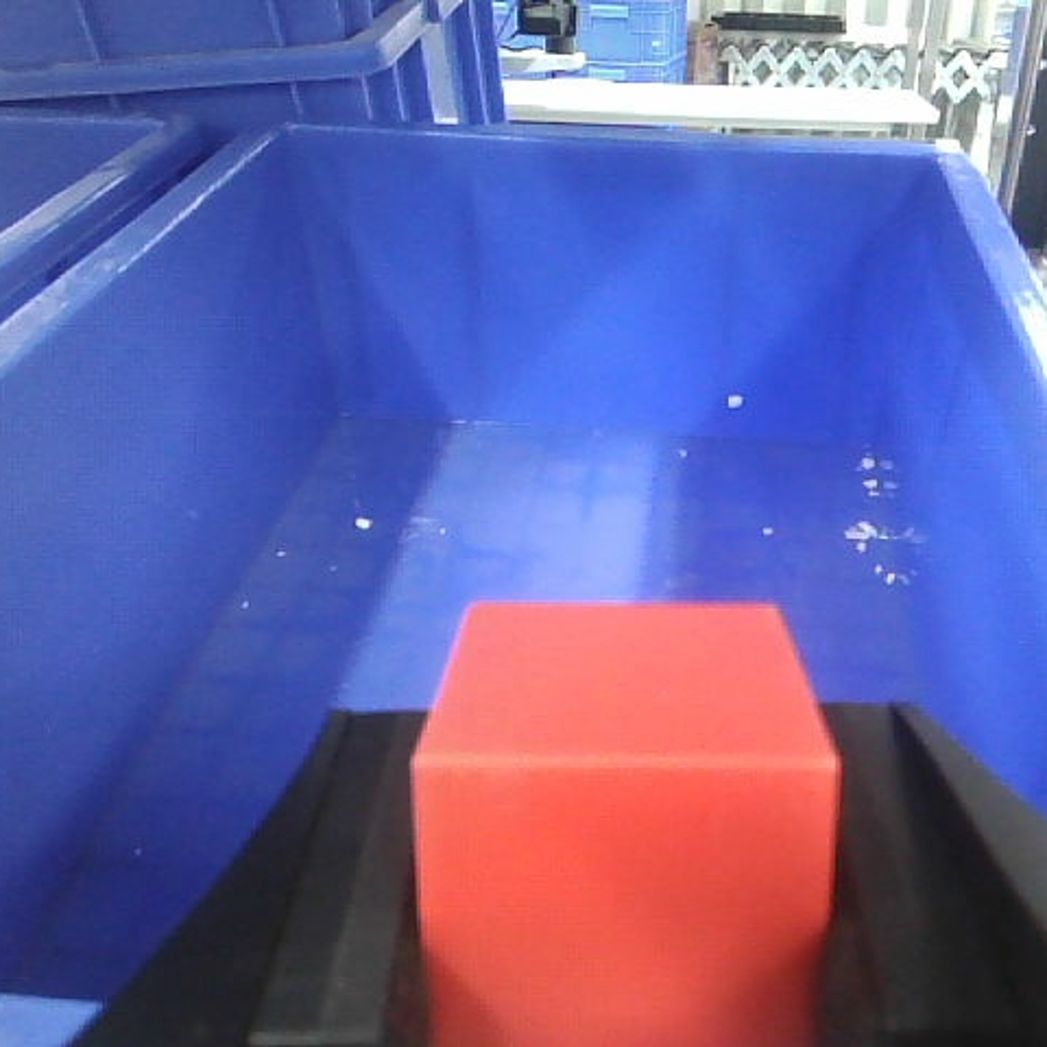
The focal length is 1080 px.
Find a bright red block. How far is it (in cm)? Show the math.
Pixel: (622, 819)
Edges: (413, 824), (838, 824)
Apparent size = 838 − 413 = 425 px
True size ≈ 3.2 cm
Distance from the camera = focal length × true size / apparent size = 1080 × 3.2 / 425 = 8.1 cm
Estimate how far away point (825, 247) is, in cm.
54.7
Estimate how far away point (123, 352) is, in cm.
39.9
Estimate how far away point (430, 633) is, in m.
0.475
